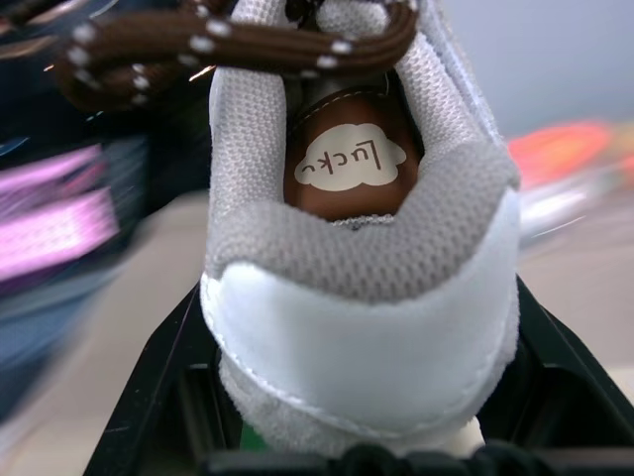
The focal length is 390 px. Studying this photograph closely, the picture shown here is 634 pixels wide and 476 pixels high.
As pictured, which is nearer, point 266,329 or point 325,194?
point 266,329

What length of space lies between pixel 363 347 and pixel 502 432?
0.108 ft

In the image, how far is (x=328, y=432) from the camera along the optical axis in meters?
0.06

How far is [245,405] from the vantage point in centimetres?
6.1

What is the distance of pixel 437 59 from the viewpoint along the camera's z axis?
7.2 cm

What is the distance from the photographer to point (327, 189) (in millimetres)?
81

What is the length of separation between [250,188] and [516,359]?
53 millimetres

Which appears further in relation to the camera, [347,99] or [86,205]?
[86,205]

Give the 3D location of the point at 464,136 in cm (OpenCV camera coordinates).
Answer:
(2.5, -1.8, 6.7)

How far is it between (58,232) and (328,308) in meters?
0.64

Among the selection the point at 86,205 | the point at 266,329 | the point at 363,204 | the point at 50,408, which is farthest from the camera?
the point at 86,205

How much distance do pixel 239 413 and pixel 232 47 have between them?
5.8 centimetres

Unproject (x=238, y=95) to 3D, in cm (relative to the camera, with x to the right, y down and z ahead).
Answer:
(-1.4, -2.6, 6.8)

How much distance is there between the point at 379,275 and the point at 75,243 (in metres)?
0.63

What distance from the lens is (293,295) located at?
0.177 feet

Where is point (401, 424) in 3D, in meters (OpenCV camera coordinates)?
(0.014, 0.029, 0.062)

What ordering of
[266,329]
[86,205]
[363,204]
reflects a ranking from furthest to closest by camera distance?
[86,205] > [363,204] > [266,329]

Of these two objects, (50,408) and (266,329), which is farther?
(50,408)

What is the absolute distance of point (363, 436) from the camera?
0.202ft

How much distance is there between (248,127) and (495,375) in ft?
0.19

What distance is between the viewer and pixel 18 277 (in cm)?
56.1

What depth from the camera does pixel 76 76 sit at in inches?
2.44

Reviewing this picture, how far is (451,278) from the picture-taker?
2.17 inches
